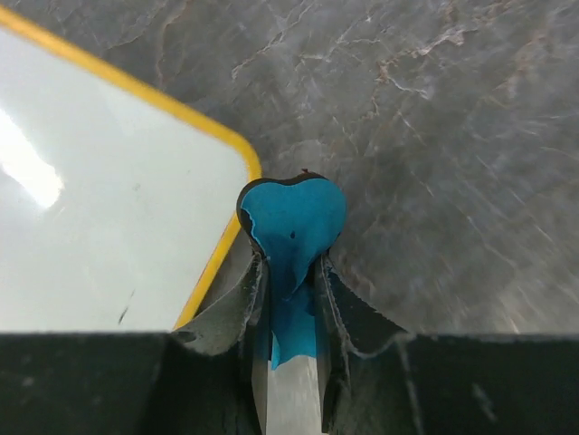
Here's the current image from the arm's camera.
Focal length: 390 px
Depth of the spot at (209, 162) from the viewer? Approximately 165 millimetres.
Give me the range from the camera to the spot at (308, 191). Approximately 131 millimetres.
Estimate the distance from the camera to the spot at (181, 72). Approximately 225 millimetres.
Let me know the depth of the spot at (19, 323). Approximately 167 millimetres.
